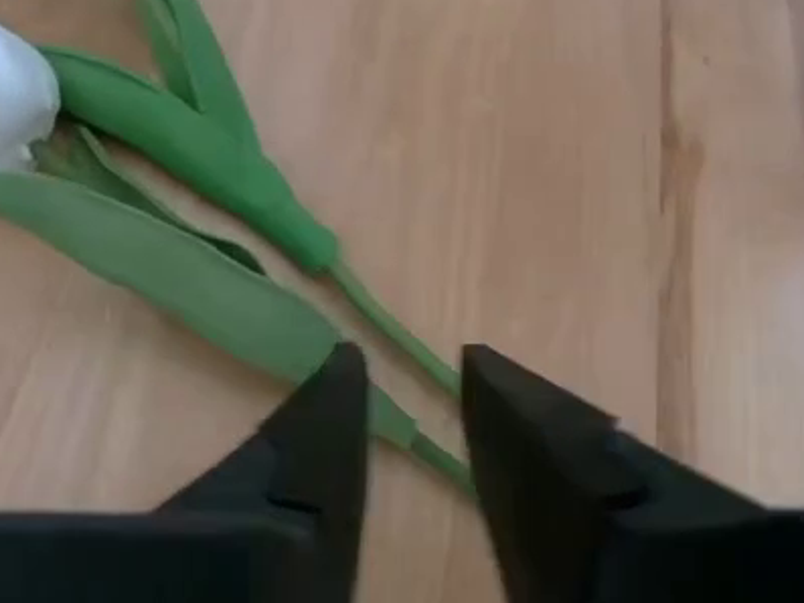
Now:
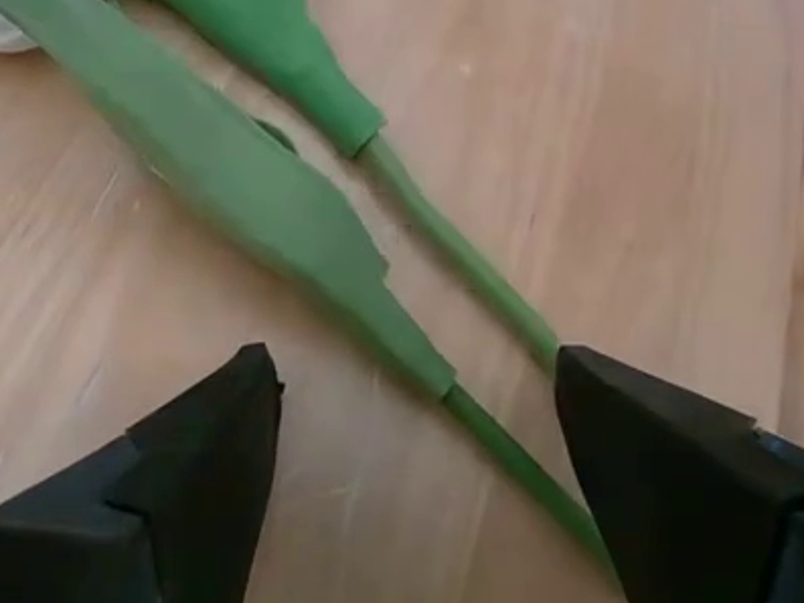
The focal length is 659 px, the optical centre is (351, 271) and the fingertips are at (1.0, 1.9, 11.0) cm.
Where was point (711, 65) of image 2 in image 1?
[587, 128]
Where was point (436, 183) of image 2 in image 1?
[381, 265]
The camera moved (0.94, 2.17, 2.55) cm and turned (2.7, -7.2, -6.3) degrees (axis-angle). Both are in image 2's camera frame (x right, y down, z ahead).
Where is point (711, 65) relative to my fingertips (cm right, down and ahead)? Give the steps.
In image 1: (587, 128)
Lens distortion: small
Corrected for the turn = (587, 128) rotated by (-2.7, 7.2, 6.3) degrees = (696, 186)
Disparity in y = 186 − 65 = 121 px
Pixels from centre = 186 − 271 = -85 px
Depth = (focal length × move down − pixels from centre × move ahead) ÷ disparity = (659 × 2.17 − (-85) × 2.55) ÷ 121 = (1430.03 − (-216.75)) ÷ 121 = 1646.78 ÷ 121 = 13.6 cm
Right of the camera = (x − centre x) × depth ÷ focal length = (711 − 351) × 13.6 ÷ 659 = 7.4 cm
Down from the camera = (y − centre y) × depth ÷ focal length = (65 − 271) × 13.6 ÷ 659 = -4.3 cm
Offset = (right, down, depth) − fingertips = (7.4, -4.3, 13.6) − (1.0, 1.9, 11.0) = (6.4, -6.2, 2.6) cm
Between the fingers? no
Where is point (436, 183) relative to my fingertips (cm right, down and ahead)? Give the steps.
In image 1: (381, 265)
Lens distortion: small
Corrected for the turn = (381, 265) rotated by (-2.7, 7.2, 6.3) degrees = (464, 304)
Disparity in y = 304 − 183 = 121 px
Pixels from centre = 304 − 271 = 33 px
Depth = (focal length × move down − pixels from centre × move ahead) ÷ disparity = (659 × 2.17 − 33 × 2.55) ÷ 121 = (1430.03 − 84.15) ÷ 121 = 1345.88 ÷ 121 = 11.1 cm
Right of the camera = (x − centre x) × depth ÷ focal length = (436 − 351) × 11.1 ÷ 659 = 1.4 cm
Down from the camera = (y − centre y) × depth ÷ focal length = (183 − 271) × 11.1 ÷ 659 = -1.5 cm
Offset = (right, down, depth) − fingertips = (1.4, -1.5, 11.1) − (1.0, 1.9, 11.0) = (0.4, -3.4, 0.1) cm
Between the fingers? no
